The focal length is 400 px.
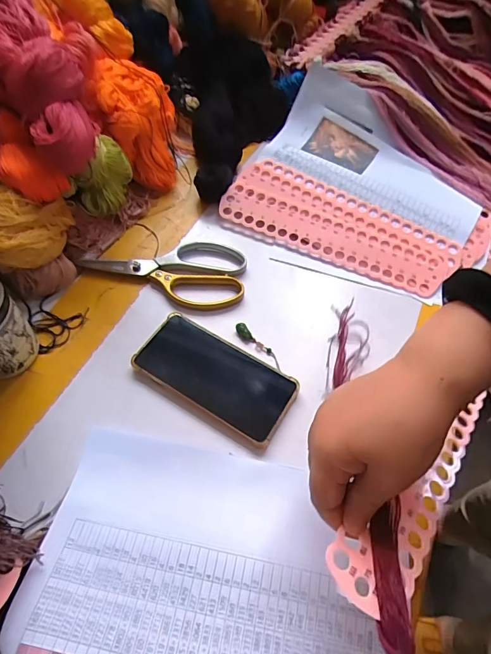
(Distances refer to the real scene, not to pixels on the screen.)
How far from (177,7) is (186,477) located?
727 millimetres

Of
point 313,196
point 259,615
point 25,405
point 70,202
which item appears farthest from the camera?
point 313,196

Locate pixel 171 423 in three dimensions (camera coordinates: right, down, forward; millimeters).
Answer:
(-72, 94, 391)

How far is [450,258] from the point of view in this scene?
0.516 meters

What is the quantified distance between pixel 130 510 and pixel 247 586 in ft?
0.376

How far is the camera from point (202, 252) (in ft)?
1.668

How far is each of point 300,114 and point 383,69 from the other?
0.599 feet

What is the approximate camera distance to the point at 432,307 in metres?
0.489

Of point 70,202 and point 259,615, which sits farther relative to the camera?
point 70,202

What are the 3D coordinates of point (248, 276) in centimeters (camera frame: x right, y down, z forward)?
(0.4, -6.2, 49.5)

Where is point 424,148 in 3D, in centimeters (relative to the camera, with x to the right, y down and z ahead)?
(26.4, -26.3, 59.4)

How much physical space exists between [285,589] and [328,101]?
2.024 feet

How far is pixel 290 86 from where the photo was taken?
0.662 metres

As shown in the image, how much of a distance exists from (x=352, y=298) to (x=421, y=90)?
39.8cm

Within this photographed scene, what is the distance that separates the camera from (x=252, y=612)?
31.3 centimetres

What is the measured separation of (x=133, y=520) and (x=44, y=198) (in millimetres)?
346

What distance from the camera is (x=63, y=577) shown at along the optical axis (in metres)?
0.313

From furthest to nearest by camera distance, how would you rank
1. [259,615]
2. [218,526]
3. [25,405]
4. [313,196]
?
[313,196] → [25,405] → [218,526] → [259,615]

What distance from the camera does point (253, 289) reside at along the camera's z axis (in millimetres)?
486

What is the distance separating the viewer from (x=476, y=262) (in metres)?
0.526

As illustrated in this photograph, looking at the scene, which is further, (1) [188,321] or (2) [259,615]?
(1) [188,321]

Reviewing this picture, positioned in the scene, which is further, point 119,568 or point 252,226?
point 252,226

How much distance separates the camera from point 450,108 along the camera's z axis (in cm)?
65.4
